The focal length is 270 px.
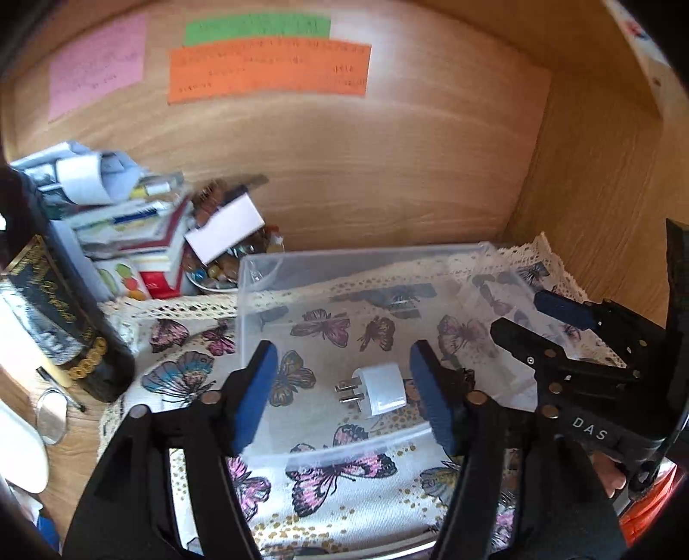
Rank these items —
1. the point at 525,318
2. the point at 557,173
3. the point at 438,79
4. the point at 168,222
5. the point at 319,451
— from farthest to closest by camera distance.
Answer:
the point at 557,173
the point at 438,79
the point at 525,318
the point at 168,222
the point at 319,451

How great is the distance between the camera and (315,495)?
13.7cm

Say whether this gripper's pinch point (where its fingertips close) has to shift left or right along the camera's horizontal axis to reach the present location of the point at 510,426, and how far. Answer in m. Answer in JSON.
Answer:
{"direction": "right", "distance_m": 0.050}

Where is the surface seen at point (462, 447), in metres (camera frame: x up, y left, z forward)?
(-0.046, -0.032, 0.056)

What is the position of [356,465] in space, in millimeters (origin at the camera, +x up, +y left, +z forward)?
(-135, -8, 157)

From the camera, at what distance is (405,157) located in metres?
0.30

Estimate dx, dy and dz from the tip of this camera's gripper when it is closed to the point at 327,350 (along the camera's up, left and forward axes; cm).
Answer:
(-3.0, 1.5, 10.3)

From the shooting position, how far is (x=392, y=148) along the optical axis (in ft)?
0.95

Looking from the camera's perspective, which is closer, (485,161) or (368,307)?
(368,307)

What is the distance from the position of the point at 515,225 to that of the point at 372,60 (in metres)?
0.37

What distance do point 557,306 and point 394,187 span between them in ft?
0.80

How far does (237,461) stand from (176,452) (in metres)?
0.05

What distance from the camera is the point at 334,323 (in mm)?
259

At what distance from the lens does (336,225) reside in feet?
1.11

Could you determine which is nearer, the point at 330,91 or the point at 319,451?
the point at 319,451

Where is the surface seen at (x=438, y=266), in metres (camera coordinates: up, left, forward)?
(0.015, -0.119, 0.324)

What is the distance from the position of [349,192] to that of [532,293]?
23.6 centimetres

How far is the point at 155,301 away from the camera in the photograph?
0.19 m

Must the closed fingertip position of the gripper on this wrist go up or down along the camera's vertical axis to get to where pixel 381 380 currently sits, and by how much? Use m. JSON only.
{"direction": "down", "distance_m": 0.036}

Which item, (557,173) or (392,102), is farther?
(557,173)

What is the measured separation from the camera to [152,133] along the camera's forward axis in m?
0.19

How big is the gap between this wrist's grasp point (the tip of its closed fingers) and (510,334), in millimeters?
100

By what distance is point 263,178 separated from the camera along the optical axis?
0.27 meters

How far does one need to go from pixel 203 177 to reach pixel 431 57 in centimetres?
29.5

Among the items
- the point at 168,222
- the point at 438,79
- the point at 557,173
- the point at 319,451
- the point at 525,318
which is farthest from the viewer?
the point at 557,173

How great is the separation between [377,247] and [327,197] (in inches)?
4.41

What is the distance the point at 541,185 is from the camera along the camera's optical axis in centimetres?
33.2
